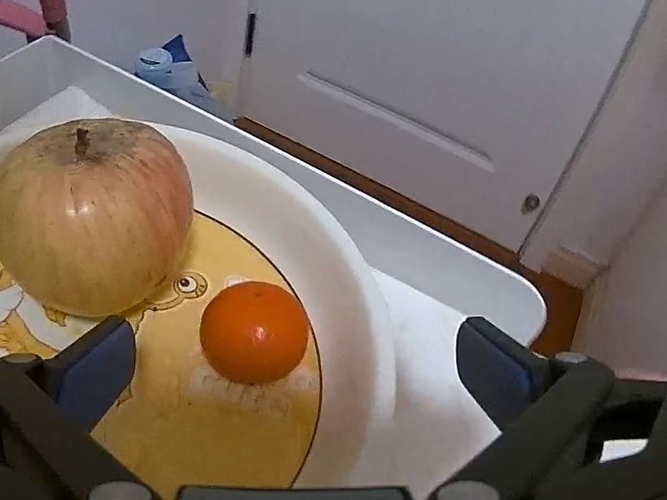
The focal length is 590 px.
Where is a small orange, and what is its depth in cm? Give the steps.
Location: (254, 331)
Edges: (198, 333), (311, 333)
Apparent span = 311 − 198 = 113 px
True span ≈ 3.7 cm
Depth = focal length × true span ÷ apparent span = 590 × 3.7 ÷ 113 = 19.3 cm
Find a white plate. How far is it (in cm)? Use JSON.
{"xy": [347, 253], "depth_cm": 21.2}
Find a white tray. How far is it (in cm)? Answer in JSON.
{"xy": [474, 265], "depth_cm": 21.8}
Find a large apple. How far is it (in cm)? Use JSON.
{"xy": [90, 216], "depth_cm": 16.9}
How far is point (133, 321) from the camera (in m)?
0.211
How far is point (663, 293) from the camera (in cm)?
76.9
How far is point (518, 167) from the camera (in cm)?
116.2
